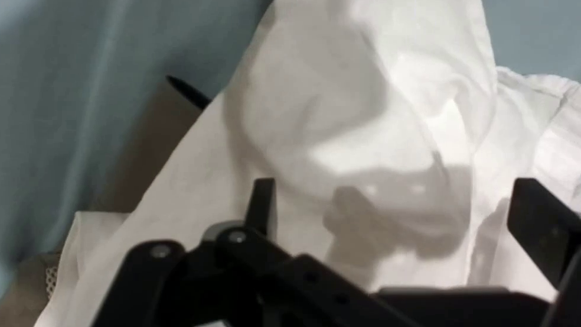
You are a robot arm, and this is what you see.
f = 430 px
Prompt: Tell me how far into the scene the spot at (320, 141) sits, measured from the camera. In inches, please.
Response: 8

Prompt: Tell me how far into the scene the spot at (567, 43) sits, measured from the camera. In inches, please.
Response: 9

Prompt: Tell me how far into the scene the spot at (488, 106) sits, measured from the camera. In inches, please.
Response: 9

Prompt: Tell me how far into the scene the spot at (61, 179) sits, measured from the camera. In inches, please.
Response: 10

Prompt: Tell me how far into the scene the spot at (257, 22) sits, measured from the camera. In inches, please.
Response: 9

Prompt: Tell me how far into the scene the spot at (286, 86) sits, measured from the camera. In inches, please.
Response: 8

